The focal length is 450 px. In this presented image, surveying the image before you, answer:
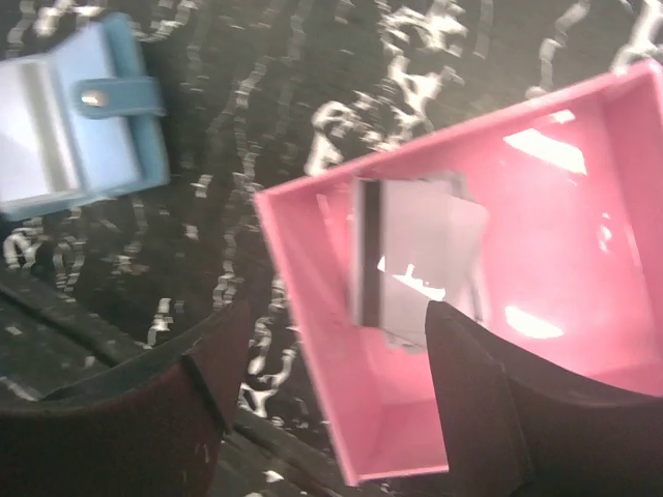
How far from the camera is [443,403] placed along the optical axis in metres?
0.125

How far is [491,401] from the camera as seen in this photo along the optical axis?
8.4 centimetres

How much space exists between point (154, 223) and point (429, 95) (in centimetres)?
20.1

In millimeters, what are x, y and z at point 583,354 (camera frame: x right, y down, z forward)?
(140, 59, 244)

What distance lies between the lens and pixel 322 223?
0.272m

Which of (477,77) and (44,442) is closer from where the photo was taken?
(44,442)

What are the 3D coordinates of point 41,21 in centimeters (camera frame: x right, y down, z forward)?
(-20.1, -15.8, 31.5)

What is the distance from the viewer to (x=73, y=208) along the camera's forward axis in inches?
13.12

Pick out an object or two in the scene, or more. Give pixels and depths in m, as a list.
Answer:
- pink tray [649, 155]: 0.183 m

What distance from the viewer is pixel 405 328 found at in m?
0.260

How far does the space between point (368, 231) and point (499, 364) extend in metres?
0.174

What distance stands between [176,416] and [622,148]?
22.9 cm

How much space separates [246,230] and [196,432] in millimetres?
209

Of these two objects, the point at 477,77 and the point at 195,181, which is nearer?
the point at 477,77

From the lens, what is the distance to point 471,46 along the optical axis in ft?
0.789

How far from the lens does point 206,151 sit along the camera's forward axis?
295 millimetres

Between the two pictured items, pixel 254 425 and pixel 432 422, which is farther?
pixel 254 425

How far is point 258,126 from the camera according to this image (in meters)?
0.282
